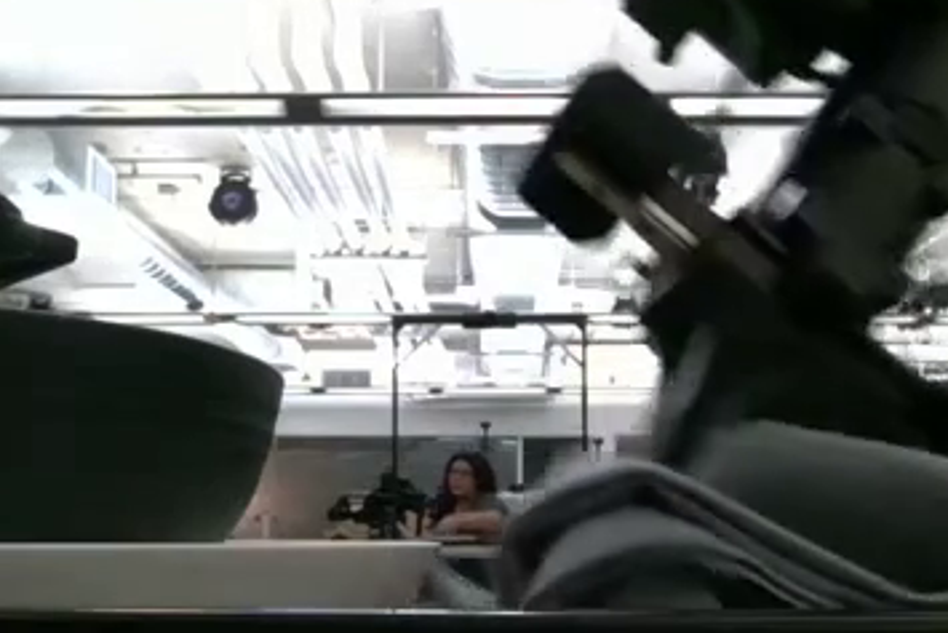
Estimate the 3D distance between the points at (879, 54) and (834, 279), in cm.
7.9
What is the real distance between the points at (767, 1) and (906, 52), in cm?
4.8
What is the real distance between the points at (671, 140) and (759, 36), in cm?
7.6
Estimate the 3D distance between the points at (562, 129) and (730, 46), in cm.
9.1
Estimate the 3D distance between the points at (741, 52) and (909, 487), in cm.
16.2
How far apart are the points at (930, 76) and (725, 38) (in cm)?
6.7
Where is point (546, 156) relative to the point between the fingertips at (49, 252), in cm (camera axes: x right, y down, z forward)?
20.6, -0.6, -10.5
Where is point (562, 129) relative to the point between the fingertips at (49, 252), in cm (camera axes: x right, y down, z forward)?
21.0, -0.9, -12.1
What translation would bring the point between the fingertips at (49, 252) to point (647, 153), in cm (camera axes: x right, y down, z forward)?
23.3, 0.0, -12.8
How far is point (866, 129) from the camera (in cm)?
26.7
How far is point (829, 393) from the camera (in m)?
0.249
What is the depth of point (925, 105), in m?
0.273
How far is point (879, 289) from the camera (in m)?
0.259
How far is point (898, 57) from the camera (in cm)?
28.1
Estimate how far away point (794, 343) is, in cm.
27.6
